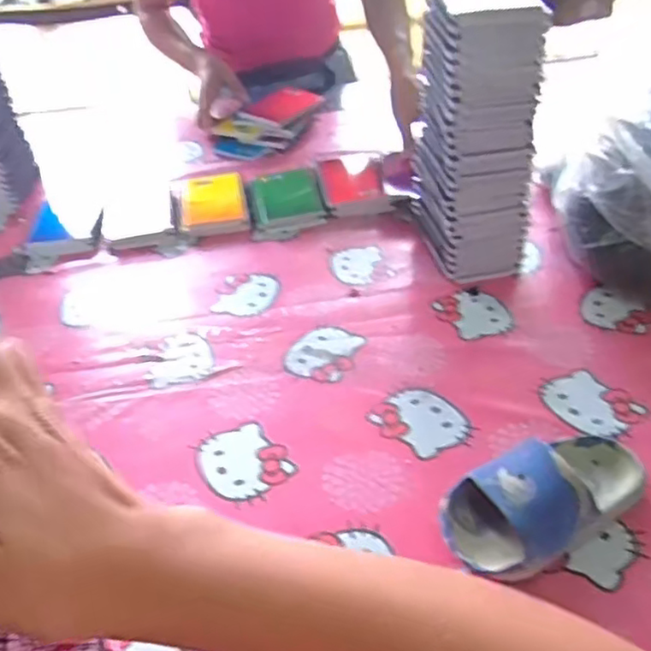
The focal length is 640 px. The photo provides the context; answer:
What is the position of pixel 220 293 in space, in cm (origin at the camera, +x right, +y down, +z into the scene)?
(-12.5, -3.7, 75.2)

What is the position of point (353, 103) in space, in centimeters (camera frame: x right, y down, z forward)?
(6.0, -47.4, 136.7)

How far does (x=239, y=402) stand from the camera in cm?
60.9

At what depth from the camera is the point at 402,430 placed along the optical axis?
1.883 ft

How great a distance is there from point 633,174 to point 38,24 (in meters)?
1.572

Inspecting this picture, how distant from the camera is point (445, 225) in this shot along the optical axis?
2.323 feet

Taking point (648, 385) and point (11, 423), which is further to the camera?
point (648, 385)

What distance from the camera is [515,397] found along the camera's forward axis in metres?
0.604

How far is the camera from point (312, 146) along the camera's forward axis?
40.41 inches

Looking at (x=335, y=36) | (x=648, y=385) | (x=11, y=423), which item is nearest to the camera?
(x=11, y=423)

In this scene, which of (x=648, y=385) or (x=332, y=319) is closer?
(x=648, y=385)

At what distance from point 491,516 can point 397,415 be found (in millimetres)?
138

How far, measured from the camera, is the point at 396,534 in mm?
500

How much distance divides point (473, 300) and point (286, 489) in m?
0.315

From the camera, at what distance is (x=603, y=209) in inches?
26.88

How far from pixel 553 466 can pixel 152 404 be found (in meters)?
0.368

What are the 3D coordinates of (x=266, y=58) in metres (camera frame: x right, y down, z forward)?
(-0.122, -0.550, 1.321)

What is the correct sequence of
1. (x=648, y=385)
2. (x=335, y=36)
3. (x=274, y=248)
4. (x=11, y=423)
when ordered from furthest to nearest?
(x=335, y=36) → (x=274, y=248) → (x=648, y=385) → (x=11, y=423)

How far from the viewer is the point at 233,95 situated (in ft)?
3.644

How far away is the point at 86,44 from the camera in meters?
1.660

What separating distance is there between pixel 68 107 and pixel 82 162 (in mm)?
141

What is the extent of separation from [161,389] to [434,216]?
35.3 centimetres

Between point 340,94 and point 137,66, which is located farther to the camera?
point 137,66
